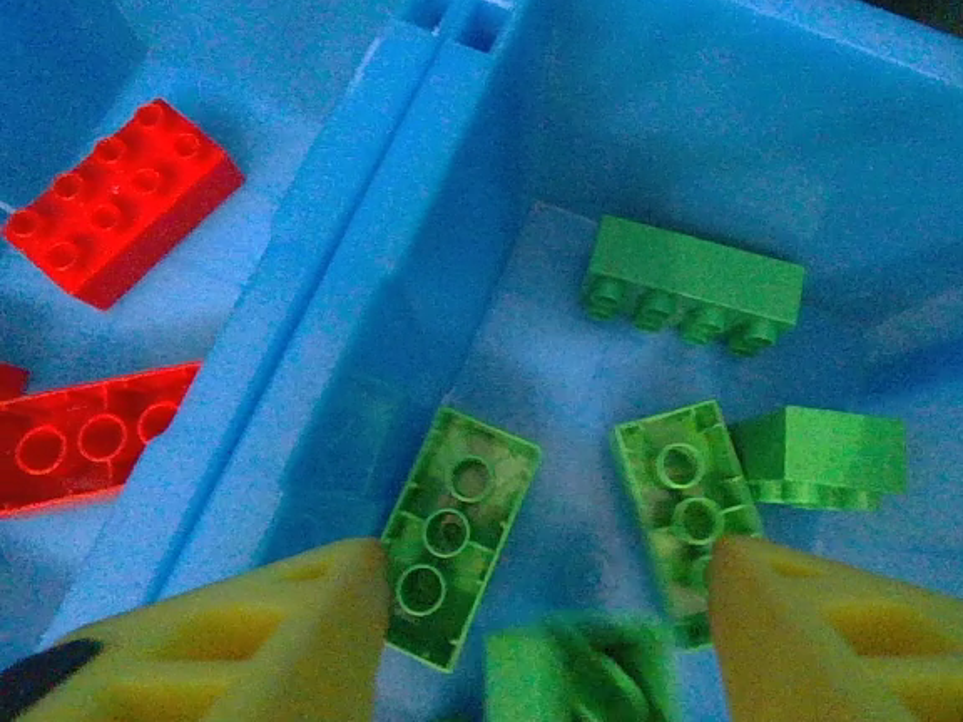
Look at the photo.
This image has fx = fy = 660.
Q: Tell me: right or left, which direction moves the gripper toward the red square block at (x=106, y=221)?
A: left
Q: Is the green block at (x=458, y=503) positioned on the right or on the left of the red square block at (x=106, y=221), as seen in the image?
A: right
Q: Quick one: left or right to line the gripper up with the green lego at (x=677, y=462)?
A: right
Q: From the red square block at (x=106, y=221), is the green lego at (x=677, y=462) down or up in the frame?
A: down
Q: Toward the red square block at (x=106, y=221) in the image: is the green block at (x=458, y=503) moved up or down?
A: up
Q: Would the fingertips undershoot the level of the red square block at (x=106, y=221) were the gripper moved 2 inches forward along its axis?
A: yes
